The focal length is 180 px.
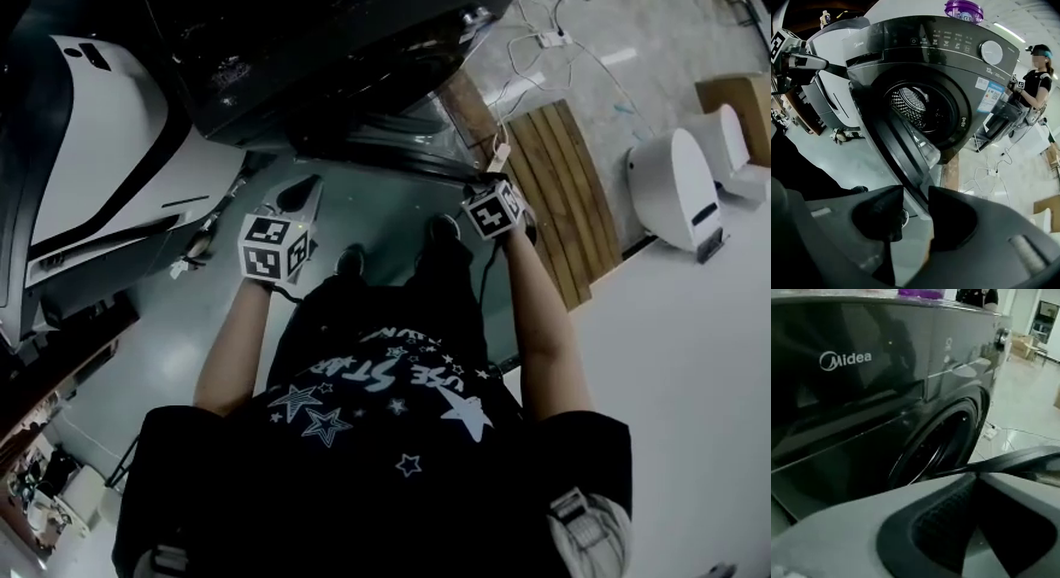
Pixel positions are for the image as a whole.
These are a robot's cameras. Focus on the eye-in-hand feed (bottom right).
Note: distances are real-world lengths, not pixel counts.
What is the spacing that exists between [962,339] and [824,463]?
238 mm

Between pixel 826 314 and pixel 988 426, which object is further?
pixel 988 426

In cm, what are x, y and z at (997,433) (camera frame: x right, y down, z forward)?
(81.4, 2.5, 167.8)

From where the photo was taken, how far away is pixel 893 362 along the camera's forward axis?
0.582 ft

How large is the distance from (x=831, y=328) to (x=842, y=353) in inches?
0.92

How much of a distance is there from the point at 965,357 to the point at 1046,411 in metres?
2.431

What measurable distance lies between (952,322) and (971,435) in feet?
1.472

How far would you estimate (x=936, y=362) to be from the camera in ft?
0.720

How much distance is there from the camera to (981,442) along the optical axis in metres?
1.583

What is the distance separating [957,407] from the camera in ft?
1.192

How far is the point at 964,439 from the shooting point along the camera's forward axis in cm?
59.0

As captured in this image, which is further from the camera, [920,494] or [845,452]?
[845,452]

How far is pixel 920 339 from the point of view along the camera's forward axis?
181 millimetres

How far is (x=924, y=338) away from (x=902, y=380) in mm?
55

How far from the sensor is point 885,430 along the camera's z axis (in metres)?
0.230

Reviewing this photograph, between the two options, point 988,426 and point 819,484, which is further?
point 988,426

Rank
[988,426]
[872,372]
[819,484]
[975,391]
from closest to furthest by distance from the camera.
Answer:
[872,372]
[819,484]
[975,391]
[988,426]

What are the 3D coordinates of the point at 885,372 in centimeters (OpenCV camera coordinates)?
(-3.3, -6.0, 17.8)

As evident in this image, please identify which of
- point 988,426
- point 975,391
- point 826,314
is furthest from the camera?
point 988,426

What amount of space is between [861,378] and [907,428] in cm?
11.3

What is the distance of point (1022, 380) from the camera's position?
270.8 centimetres

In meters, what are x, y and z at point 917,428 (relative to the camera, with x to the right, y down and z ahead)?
(0.003, -0.007, 0.290)

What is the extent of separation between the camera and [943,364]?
0.762 ft
